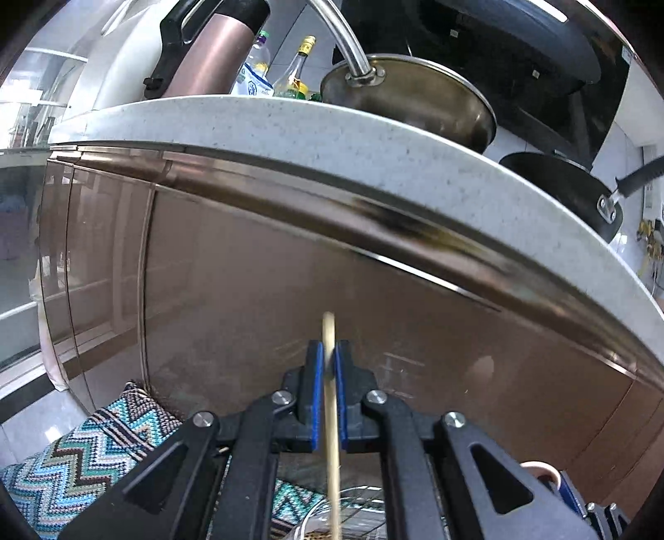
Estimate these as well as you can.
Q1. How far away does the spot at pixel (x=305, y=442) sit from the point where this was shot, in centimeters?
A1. 6.0 cm

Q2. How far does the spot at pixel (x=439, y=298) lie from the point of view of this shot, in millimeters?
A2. 143 mm

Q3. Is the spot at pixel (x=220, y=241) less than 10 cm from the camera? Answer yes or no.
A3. No

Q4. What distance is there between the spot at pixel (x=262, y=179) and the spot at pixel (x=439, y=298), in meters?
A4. 0.133 m

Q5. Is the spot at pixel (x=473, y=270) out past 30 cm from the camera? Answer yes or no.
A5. No

